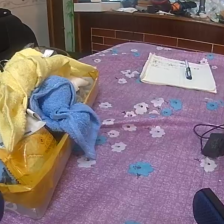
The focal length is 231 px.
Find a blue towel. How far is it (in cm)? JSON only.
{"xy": [68, 107], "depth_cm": 26.9}
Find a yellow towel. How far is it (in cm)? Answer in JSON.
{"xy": [15, 88], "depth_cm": 24.2}
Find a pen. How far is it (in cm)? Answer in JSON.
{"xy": [188, 73], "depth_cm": 52.5}
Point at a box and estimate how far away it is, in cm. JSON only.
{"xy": [45, 181], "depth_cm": 19.8}
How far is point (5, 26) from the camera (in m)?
1.31
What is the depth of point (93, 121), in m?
0.28
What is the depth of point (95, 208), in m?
0.21
